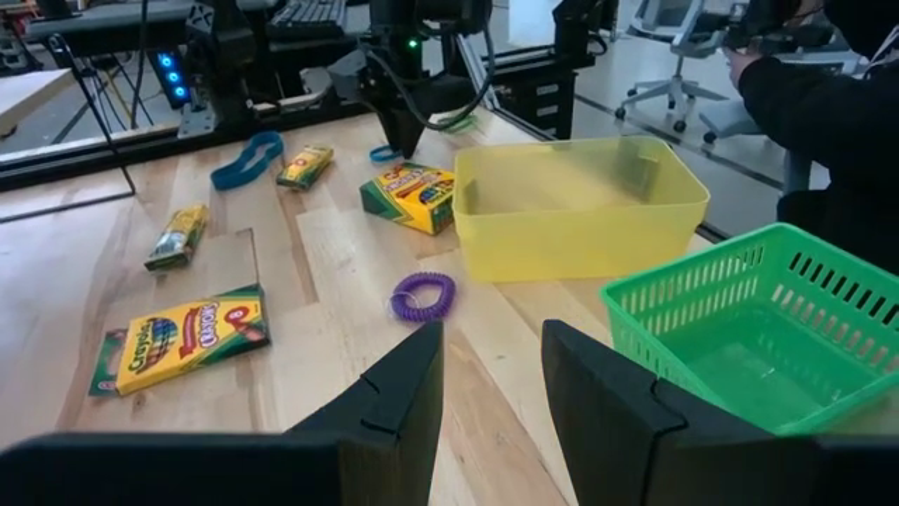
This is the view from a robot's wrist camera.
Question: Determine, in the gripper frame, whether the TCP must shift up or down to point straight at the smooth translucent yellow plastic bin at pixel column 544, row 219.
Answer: Down.

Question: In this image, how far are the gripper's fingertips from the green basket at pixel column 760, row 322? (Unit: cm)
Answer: 28.7 centimetres.

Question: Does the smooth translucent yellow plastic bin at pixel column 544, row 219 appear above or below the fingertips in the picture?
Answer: Above.

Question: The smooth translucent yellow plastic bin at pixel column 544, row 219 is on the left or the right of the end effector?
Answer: Right.

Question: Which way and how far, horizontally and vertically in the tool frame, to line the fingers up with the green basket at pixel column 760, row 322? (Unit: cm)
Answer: 20.1 centimetres right and 9.3 centimetres down.

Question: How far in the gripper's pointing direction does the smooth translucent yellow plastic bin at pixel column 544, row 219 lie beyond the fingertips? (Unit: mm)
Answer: 217 millimetres.

